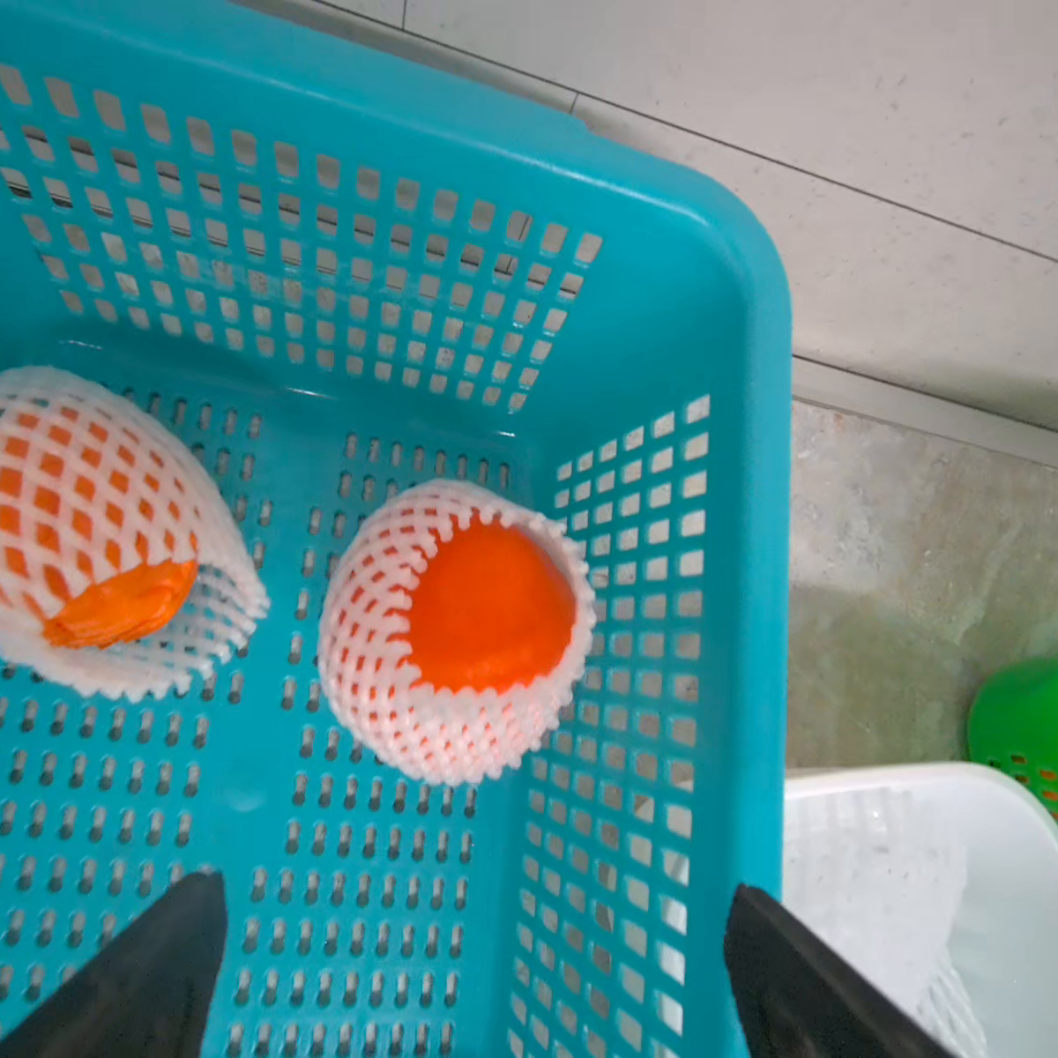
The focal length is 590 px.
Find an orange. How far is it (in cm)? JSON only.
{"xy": [492, 611], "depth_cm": 15.1}
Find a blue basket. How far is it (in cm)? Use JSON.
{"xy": [392, 284], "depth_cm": 18.4}
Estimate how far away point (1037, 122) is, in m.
0.190
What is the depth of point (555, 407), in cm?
22.5
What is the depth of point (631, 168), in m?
0.153
